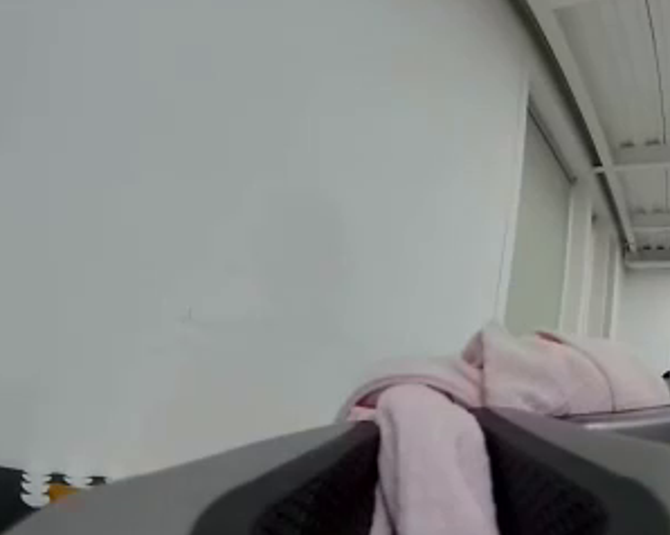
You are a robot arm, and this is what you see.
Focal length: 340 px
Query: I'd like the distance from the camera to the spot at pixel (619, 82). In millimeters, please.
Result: 1647 millimeters
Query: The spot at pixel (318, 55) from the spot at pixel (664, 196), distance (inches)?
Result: 164 inches
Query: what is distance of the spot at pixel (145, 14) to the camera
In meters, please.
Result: 0.49 meters
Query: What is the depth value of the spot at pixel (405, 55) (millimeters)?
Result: 887 millimeters
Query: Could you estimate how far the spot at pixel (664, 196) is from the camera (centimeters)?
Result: 265 centimeters
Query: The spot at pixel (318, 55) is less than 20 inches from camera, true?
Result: No
